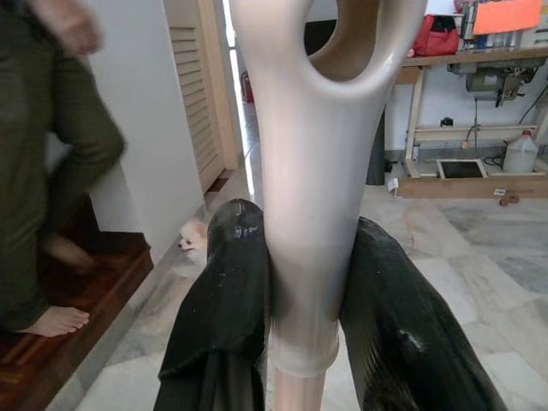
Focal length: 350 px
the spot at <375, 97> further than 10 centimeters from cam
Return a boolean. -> False
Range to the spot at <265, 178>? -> 7.4 centimeters.
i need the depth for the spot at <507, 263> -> 127.4 centimeters.
